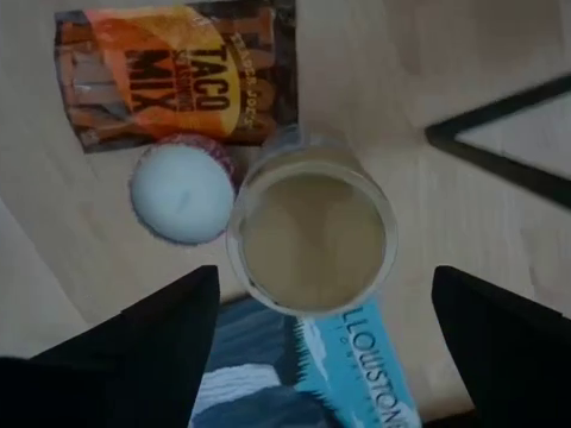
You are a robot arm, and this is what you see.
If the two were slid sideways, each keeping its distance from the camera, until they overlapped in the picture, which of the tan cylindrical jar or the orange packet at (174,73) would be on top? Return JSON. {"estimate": "the tan cylindrical jar"}
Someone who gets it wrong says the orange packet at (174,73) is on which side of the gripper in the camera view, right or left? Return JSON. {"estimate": "right"}
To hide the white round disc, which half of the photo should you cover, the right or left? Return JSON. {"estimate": "left"}
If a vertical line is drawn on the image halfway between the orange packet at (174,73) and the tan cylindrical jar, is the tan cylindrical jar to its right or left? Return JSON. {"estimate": "right"}
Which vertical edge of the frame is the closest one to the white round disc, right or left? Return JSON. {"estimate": "left"}
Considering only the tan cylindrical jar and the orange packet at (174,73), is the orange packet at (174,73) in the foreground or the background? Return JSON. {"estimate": "the background"}
